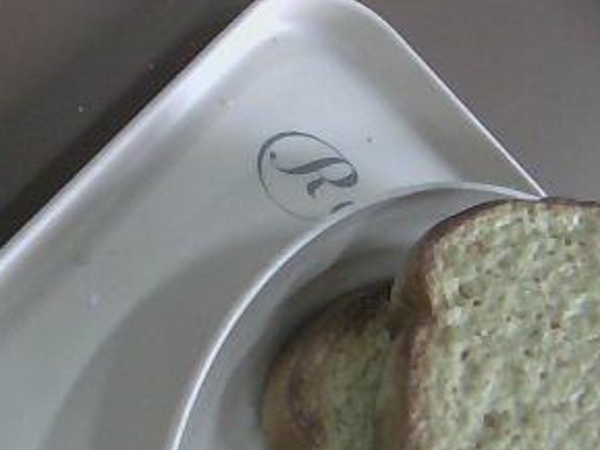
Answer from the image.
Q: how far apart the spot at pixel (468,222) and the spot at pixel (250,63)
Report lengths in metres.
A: about 0.074m
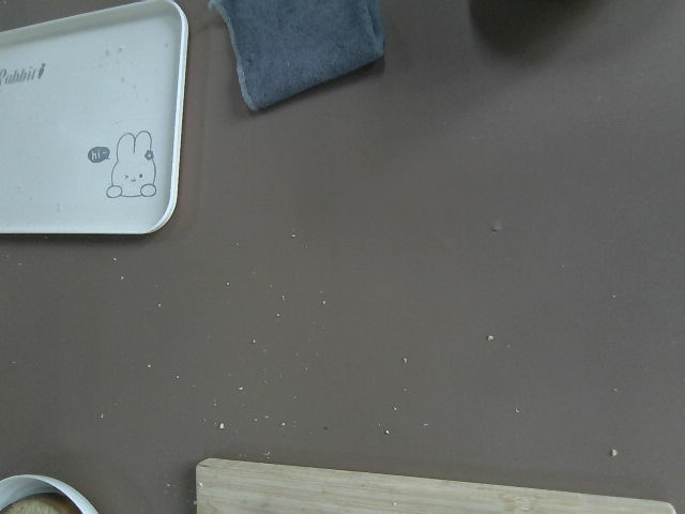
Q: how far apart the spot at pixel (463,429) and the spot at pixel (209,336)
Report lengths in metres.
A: about 0.220m
